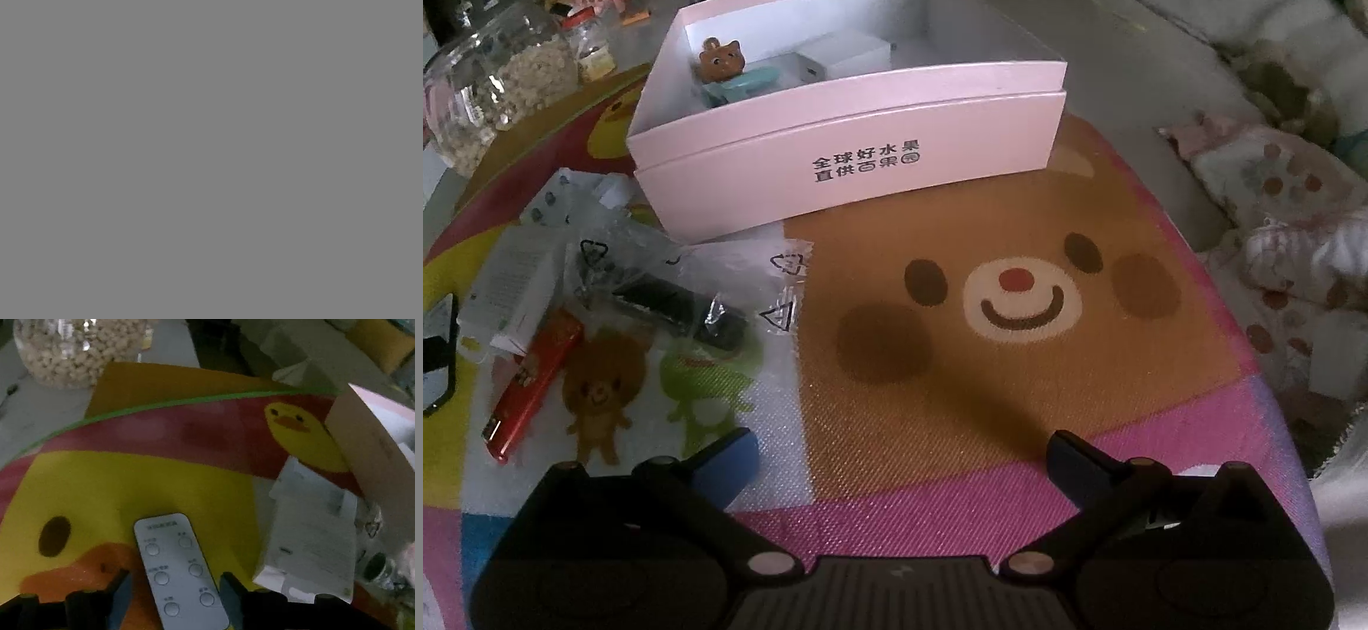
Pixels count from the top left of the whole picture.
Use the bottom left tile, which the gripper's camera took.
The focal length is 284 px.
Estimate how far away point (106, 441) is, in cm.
23.9
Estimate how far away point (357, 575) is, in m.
0.188
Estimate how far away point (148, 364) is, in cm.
36.2
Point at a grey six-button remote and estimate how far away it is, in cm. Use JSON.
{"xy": [180, 577], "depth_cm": 16.4}
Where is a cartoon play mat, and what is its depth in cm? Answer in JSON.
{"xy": [83, 495], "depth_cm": 20.0}
